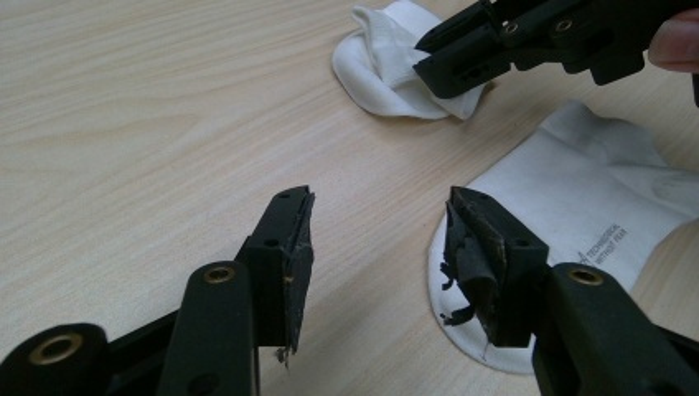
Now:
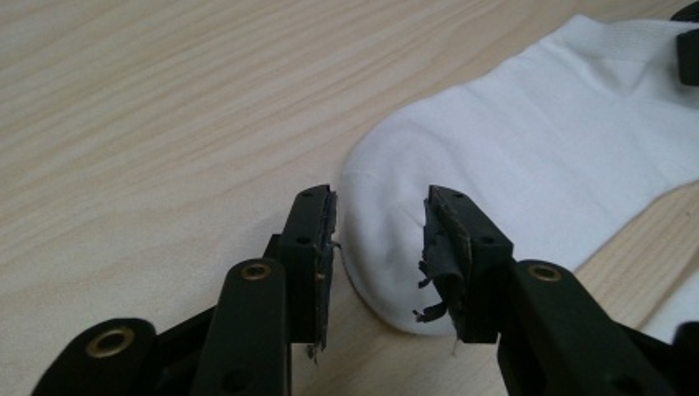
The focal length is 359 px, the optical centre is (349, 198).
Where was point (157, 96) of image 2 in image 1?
[157, 36]
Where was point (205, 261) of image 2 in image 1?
[193, 128]
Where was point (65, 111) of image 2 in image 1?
[88, 39]
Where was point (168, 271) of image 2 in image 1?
[167, 131]
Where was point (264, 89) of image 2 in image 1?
[235, 39]
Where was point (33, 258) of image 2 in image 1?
[70, 119]
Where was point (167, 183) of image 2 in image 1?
[165, 85]
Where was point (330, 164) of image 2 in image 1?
[280, 82]
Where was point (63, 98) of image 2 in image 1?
[86, 32]
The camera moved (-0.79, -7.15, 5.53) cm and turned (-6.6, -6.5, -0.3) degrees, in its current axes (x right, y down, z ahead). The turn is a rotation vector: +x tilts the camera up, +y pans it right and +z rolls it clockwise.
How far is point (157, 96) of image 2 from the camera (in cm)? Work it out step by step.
Match in image 1: (157, 36)
Lens distortion: small
Corrected for the turn = (157, 36) rotated by (6.6, 6.5, 0.3) degrees = (198, -7)
Disparity in y = -7 − 96 = -103 px
Pixels from centre = -7 − 198 = -205 px
Depth = (focal length × move down − pixels from centre × move ahead) / disparity = (359 × (-7.15) − (-205) × 5.53) / (-103) = (-2566.85 − (-1133.65)) / (-103) = -1433.2 / (-103) = 13.9 cm
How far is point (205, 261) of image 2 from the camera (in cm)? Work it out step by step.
Match in image 1: (193, 128)
Lens distortion: small
Corrected for the turn = (193, 128) rotated by (6.6, 6.5, 0.3) degrees = (236, 87)
Disparity in y = 87 − 261 = -174 px
Pixels from centre = 87 − 198 = -111 px
Depth = (focal length × move down − pixels from centre × move ahead) / disparity = (359 × (-7.15) − (-111) × 5.53) / (-174) = (-2566.85 − (-613.83)) / (-174) = -1953.02 / (-174) = 11.2 cm
